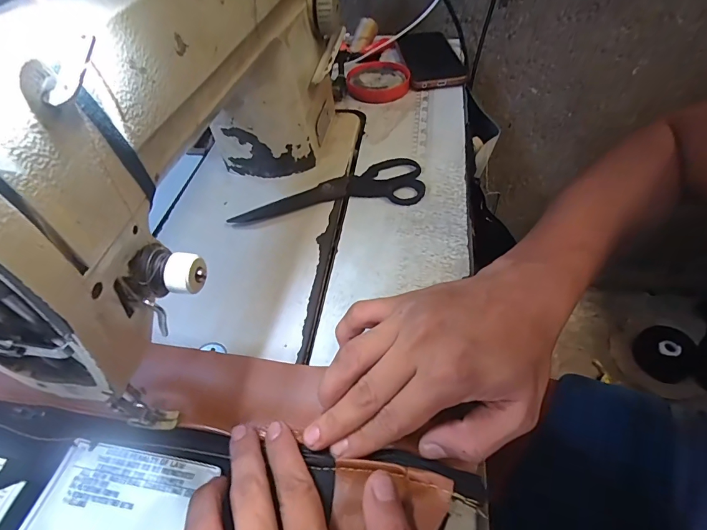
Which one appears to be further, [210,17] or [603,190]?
[603,190]

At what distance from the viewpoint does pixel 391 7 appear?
2.314 ft

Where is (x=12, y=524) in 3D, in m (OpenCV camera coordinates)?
(-0.196, 0.149, 0.228)

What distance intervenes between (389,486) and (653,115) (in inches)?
36.43

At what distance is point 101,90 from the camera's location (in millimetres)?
156

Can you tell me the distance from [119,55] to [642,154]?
35.9cm

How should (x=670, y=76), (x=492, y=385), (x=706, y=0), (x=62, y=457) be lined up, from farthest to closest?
(x=670, y=76) > (x=706, y=0) > (x=62, y=457) > (x=492, y=385)

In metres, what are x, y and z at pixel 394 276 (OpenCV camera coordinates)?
(0.035, 0.010, 0.335)

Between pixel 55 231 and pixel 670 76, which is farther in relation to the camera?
pixel 670 76

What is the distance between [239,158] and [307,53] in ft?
0.41

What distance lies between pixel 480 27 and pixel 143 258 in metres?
0.73

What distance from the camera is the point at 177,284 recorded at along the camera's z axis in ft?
0.59

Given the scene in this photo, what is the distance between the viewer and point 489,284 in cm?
24.5

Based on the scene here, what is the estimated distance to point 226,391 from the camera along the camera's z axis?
0.27 metres

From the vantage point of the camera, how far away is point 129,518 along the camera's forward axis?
226mm

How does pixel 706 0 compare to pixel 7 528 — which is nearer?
pixel 7 528

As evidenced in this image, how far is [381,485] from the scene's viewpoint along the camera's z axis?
20.1 centimetres

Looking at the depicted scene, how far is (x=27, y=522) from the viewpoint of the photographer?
227 millimetres

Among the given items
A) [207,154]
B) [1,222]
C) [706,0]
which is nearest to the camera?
[1,222]

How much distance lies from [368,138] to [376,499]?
14.92 inches

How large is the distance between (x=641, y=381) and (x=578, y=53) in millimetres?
782

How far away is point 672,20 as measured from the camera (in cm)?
65.5

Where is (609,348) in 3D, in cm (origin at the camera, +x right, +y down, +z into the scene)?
(66.7, 21.8, 103.1)
